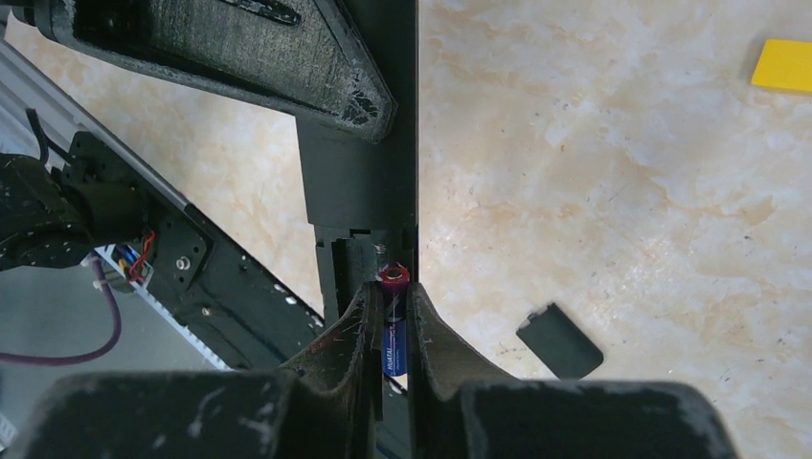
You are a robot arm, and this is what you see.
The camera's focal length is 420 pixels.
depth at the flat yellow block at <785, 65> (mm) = 234
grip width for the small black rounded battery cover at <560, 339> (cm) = 3.9
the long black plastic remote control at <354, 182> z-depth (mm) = 132
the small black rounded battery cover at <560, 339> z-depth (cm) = 31.2
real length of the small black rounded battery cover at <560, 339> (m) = 0.060
